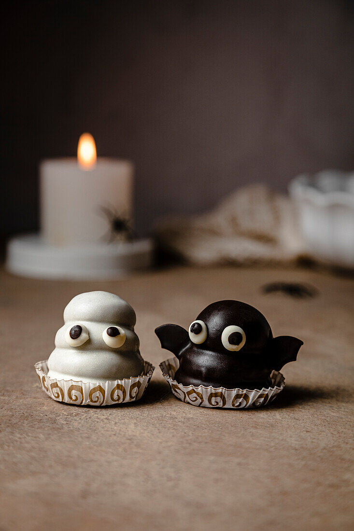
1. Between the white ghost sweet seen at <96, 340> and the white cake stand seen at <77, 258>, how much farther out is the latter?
roughly 280 mm
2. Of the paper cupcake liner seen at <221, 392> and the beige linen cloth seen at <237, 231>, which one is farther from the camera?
the beige linen cloth
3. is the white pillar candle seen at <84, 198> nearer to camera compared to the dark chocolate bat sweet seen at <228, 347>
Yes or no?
no
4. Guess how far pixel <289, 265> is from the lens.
roughly 810 mm
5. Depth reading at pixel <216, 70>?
roughly 912 mm
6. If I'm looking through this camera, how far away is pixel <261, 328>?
roughly 462 mm
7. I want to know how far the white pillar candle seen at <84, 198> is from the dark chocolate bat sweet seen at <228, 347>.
roughly 334 mm
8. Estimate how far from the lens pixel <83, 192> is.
roughly 758 mm
